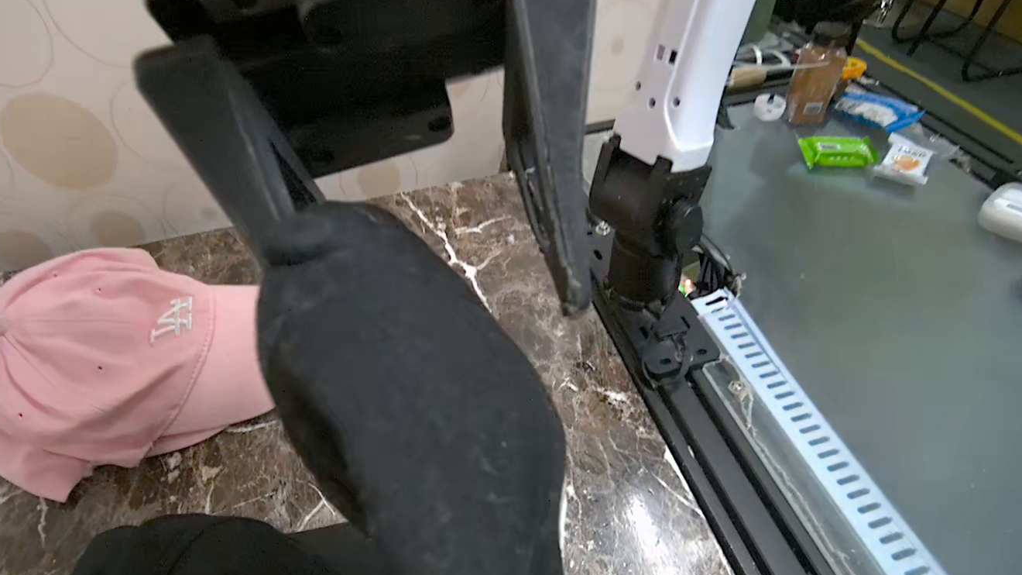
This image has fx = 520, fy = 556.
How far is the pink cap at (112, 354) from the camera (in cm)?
42.7
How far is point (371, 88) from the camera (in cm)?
15.5
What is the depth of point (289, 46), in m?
0.136
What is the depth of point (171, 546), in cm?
28.2
